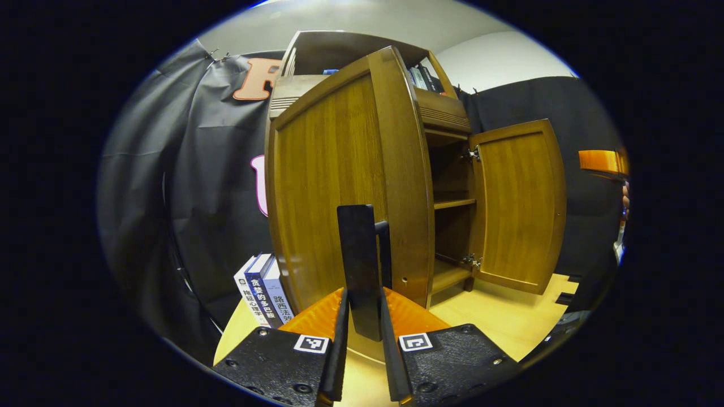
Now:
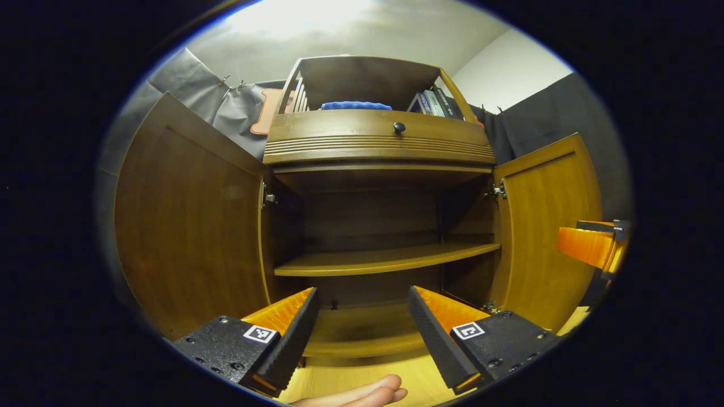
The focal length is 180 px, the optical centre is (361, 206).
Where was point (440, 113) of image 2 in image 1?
[424, 87]
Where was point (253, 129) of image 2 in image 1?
[236, 95]
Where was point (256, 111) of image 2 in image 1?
[240, 79]
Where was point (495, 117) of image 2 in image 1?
[469, 96]
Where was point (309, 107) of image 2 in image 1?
[293, 75]
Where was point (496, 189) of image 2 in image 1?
[471, 153]
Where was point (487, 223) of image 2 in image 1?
[462, 181]
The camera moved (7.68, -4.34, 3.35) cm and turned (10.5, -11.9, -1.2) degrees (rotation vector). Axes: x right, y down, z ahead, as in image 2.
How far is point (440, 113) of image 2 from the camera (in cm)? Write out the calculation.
Same point in image 1: (424, 87)
Lens distortion: too large to triangulate
Depth by eye ≈ 47.9 cm
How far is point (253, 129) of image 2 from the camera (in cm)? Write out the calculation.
Same point in image 1: (236, 95)
Lens distortion: too large to triangulate
Depth by eye ≈ 60.1 cm
